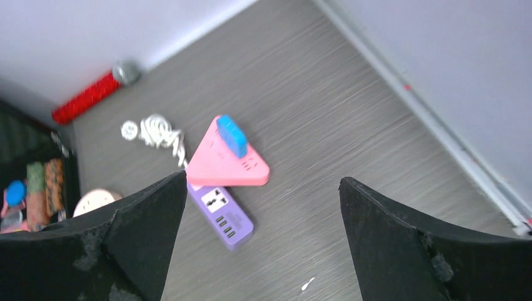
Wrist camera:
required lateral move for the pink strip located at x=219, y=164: left
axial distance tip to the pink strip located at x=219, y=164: 7 in
